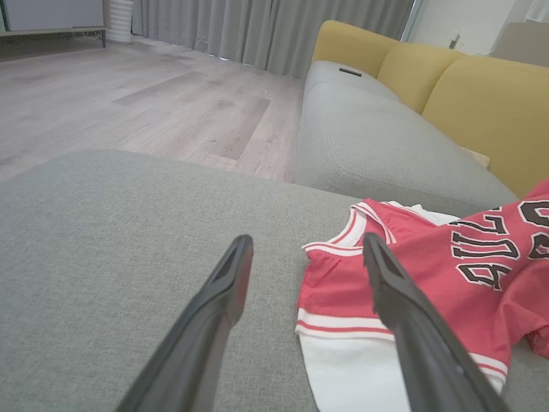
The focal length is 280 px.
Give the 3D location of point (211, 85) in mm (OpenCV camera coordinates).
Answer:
(-476, -919, 2232)

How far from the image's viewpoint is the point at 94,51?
2.314 meters

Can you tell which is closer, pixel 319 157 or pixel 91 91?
pixel 319 157

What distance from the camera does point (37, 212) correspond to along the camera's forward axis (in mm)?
269

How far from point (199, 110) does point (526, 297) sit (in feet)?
5.647

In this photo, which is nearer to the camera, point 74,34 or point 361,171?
point 361,171

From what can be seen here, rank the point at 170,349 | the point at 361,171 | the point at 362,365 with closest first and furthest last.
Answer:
the point at 170,349, the point at 362,365, the point at 361,171

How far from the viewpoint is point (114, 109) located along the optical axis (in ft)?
4.754

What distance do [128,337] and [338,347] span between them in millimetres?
134

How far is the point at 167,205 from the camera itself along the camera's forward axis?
30.1 centimetres

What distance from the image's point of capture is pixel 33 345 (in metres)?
0.167

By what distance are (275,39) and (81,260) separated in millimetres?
3602

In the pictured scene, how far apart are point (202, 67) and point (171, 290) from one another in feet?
9.581

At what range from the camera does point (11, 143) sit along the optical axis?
103.0 cm

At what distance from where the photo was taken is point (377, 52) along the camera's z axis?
240.8cm

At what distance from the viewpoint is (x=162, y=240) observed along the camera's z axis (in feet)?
0.836

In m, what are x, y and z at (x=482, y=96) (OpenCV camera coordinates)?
(0.796, -0.423, 0.994)

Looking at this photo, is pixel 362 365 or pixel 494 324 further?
pixel 494 324

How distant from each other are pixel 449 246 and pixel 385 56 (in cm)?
266.4

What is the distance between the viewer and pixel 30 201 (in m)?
0.282

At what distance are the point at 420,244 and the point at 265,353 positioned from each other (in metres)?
0.174

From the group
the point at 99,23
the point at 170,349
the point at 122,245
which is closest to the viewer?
the point at 170,349

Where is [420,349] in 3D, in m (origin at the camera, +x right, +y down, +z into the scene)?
(0.034, 0.033, 0.059)
